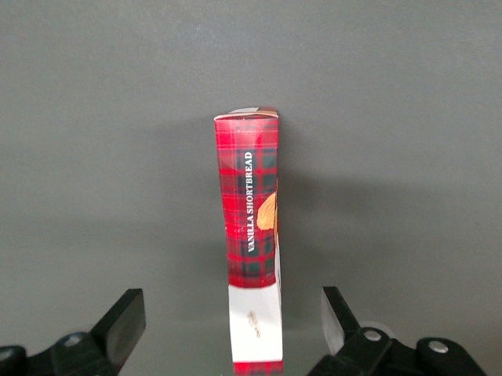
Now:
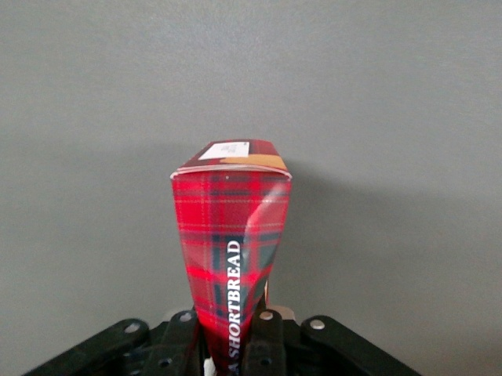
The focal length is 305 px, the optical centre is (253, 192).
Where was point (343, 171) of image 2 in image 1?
[386, 170]
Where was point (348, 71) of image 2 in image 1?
[391, 73]
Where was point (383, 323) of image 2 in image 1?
[425, 316]
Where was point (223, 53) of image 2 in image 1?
[269, 61]
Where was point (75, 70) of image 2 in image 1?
[122, 84]
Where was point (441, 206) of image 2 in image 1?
[482, 199]
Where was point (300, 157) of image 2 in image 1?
[344, 158]
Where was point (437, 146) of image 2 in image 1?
[477, 141]
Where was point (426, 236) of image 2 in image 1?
[467, 229]
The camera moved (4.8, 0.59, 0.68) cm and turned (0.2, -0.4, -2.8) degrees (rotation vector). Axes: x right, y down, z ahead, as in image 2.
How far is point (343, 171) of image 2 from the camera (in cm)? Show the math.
Same point in image 1: (386, 170)
Lens distortion: small
Without the rotation = (386, 170) rotated by (-0.2, 0.4, 2.8) degrees = (389, 178)
Shift in x = 389 - 343 = 46 px
Pixels from centre = 389 - 253 = 136 px
Depth = (focal length × move right - pixels from centre × move ahead) / shift = (305 × 4.8 - 136 × 0.68) / 46 = (1464 - 92.48) / 46 = 1371.52 / 46 = 29.8 cm
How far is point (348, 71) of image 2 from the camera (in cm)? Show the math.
Same point in image 1: (391, 73)
Lens distortion: small
Without the rotation = (391, 73) rotated by (-0.2, 0.4, 2.8) degrees = (399, 81)
Shift in x = 399 - 348 = 51 px
Pixels from centre = 399 - 253 = 146 px
Depth = (focal length × move right - pixels from centre × move ahead) / shift = (305 × 4.8 - 146 × 0.68) / 51 = (1464 - 99.28) / 51 = 1364.72 / 51 = 26.8 cm
